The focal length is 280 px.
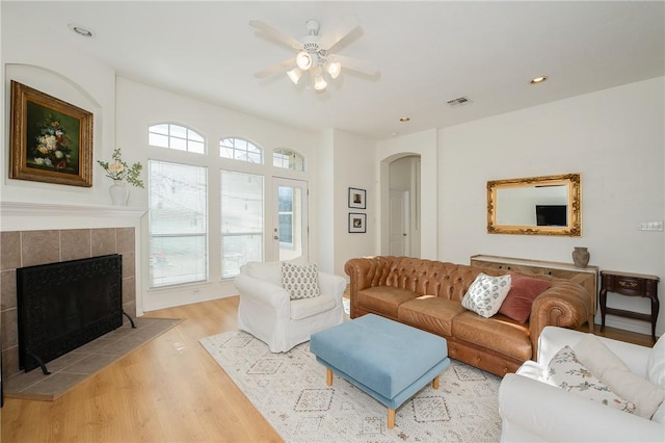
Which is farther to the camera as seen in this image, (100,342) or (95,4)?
(100,342)

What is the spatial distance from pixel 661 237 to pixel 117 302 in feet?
20.6

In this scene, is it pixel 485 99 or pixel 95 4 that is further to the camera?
pixel 485 99

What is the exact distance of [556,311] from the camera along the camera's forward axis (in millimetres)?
2006

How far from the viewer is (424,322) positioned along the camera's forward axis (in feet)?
8.81

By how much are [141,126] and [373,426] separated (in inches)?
168

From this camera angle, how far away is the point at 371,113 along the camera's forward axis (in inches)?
180

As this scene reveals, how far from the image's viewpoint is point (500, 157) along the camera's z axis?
4.56 metres

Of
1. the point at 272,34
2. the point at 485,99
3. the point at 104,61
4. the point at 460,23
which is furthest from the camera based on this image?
the point at 485,99

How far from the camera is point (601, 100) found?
12.0 feet

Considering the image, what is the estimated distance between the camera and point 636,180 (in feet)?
11.3

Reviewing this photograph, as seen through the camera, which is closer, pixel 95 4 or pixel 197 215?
pixel 95 4

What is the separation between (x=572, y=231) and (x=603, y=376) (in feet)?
11.2

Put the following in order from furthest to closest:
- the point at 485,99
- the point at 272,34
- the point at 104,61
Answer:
the point at 485,99
the point at 104,61
the point at 272,34

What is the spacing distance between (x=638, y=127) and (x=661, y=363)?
3.65 metres

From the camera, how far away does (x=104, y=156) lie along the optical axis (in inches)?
130

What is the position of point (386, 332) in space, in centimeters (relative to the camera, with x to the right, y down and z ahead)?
(41, 85, 219)

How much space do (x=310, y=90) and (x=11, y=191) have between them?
3.17 metres

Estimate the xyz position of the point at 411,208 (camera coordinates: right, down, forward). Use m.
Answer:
(1.99, -0.33, 7.11)

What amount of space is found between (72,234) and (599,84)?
6182mm

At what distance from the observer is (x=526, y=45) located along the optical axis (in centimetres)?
273

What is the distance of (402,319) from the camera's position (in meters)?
2.87

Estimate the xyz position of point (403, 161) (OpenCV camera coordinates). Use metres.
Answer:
(1.78, -1.50, 7.11)
